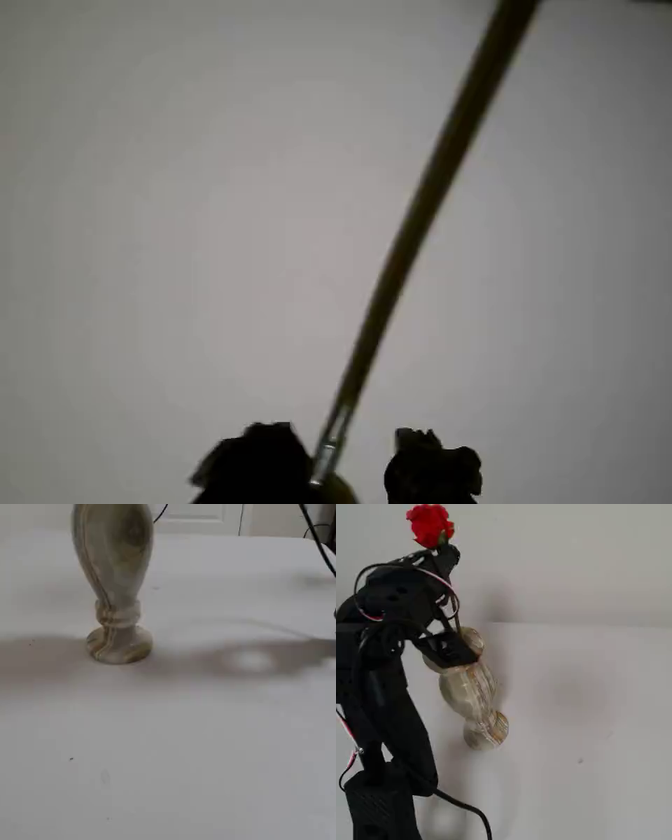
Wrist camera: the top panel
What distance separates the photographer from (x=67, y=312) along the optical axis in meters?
0.345

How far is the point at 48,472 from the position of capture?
0.376m

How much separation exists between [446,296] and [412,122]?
0.155m

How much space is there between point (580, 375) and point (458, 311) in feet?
0.439

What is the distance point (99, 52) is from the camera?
1.008 ft

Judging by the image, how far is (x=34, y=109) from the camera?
31.4 cm

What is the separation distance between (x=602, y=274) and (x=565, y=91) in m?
0.163

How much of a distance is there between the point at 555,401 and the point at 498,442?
6.7 cm

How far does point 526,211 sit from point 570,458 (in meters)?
0.254

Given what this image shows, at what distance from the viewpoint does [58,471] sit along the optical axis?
37.6 centimetres

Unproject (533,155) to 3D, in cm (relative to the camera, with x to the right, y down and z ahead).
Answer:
(19.6, -10.4, 31.5)

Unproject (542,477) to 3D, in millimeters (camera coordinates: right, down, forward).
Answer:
(238, 203, 366)

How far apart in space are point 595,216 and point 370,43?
24.6cm

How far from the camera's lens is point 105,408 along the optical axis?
1.194 ft

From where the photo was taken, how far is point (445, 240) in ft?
1.077

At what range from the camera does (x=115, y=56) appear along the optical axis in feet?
1.009

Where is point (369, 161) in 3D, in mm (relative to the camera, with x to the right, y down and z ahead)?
(54, -98, 312)

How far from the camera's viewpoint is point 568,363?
0.345 m
